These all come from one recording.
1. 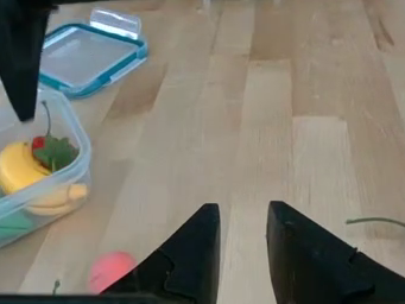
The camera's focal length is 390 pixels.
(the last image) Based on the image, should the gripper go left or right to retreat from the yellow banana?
Right.

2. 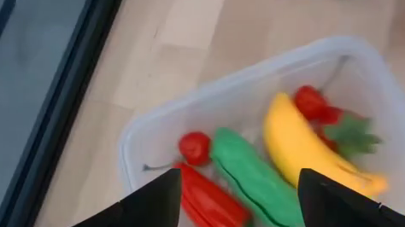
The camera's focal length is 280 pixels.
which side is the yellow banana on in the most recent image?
Right.

